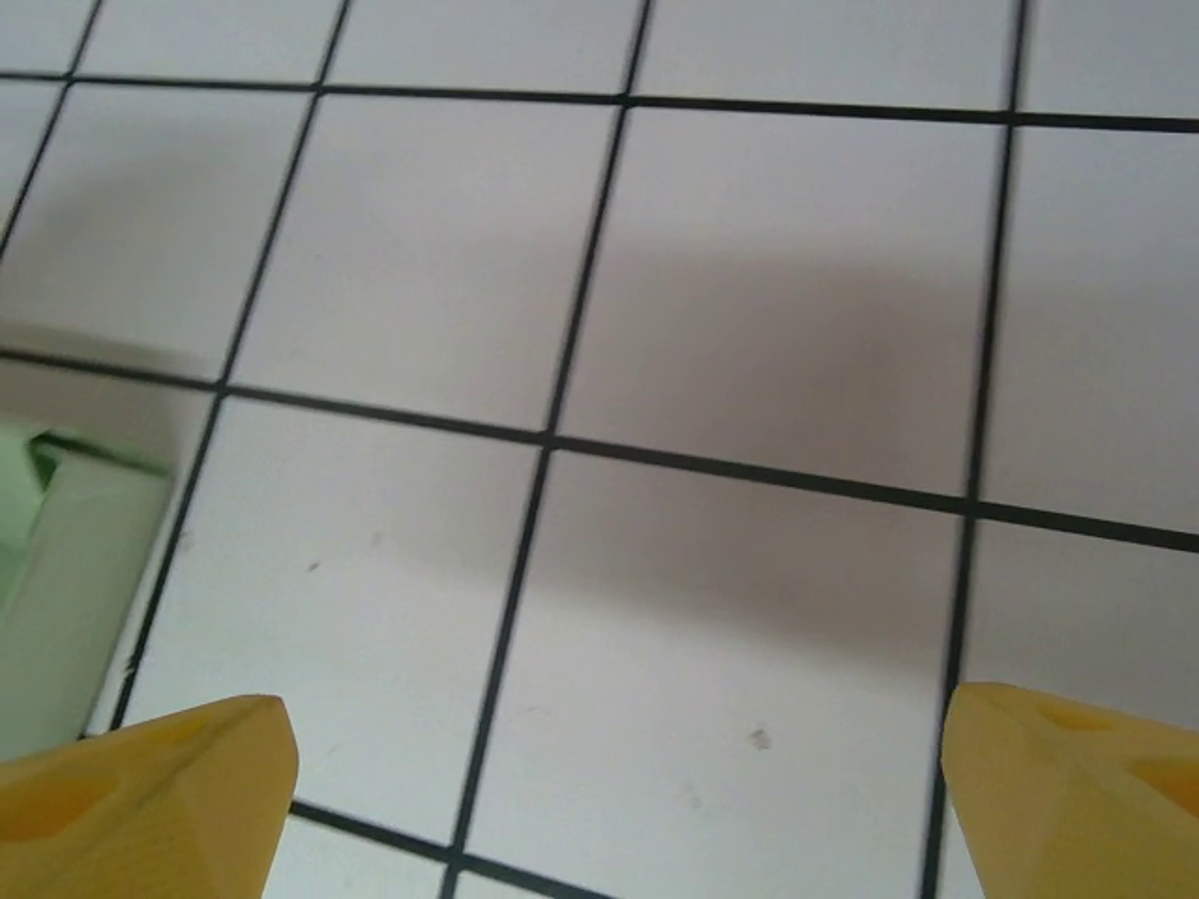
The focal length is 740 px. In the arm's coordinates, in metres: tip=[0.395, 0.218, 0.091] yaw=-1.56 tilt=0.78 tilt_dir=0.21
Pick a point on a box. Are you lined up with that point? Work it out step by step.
Box: pixel (57, 581)
Spot straight below the gripper: (681, 710)
Error right in the image ≈ -0.158 m
Error up in the image ≈ 0.032 m
Image right, in the arm's axes = (cos(yaw), sin(yaw)) = (cos(-1.56), sin(-1.56)) = (0.011, -1.000)
Image up, in the arm's axes = (-sin(yaw), cos(yaw)) = (1.000, 0.011)
Move = error right · image right + error up · image up = -0.158 · (0.011, -1.000) + 0.032 · (1.000, 0.011) = (0.030, 0.158) m
Goal = tip + move = (0.395, 0.218) + (0.030, 0.158) = (0.425, 0.376) m
Length of the move = √(0.030² + 0.158²) = 0.161 m
Lined up (within 0.02 m)? 0.161 ≥ 0.02, so no
